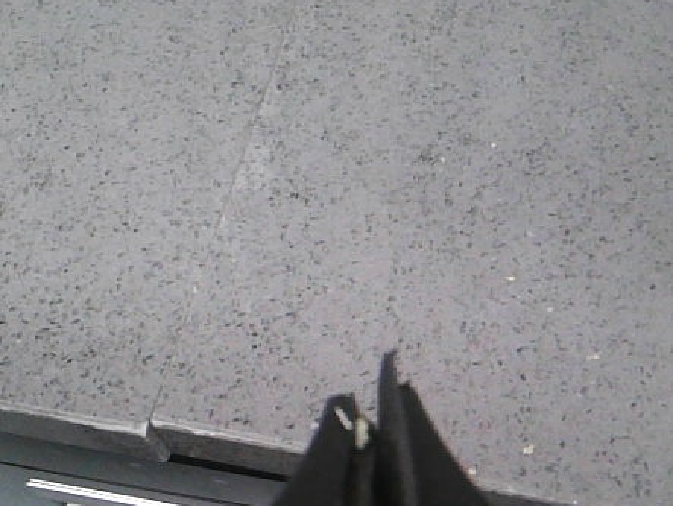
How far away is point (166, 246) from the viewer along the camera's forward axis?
0.322 meters

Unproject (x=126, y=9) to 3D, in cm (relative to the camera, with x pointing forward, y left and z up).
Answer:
(39.5, 10.9, 12.7)

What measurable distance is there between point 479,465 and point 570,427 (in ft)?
0.124

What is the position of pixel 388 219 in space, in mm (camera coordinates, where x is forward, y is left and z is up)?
(326, -23, 15)

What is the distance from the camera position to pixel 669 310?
0.302 meters

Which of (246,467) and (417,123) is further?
(417,123)

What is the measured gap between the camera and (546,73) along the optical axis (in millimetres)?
369

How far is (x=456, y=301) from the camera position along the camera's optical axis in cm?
30.6

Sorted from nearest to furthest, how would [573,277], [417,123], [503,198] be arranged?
[573,277], [503,198], [417,123]

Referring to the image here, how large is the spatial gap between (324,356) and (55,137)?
0.168m

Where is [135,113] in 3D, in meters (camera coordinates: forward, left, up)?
(0.360, 0.095, 0.067)

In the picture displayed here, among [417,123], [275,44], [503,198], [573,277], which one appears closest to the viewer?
[573,277]

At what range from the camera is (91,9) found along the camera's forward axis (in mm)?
396

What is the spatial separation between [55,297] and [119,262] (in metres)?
0.028

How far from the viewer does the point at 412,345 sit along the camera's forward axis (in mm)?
296

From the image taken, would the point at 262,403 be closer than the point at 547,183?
Yes

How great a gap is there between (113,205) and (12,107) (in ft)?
0.264

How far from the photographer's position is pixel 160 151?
0.348 metres

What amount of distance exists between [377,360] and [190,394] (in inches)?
2.87

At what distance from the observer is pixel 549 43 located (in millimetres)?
380

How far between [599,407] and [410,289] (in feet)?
0.280

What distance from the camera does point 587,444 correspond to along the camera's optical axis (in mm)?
275
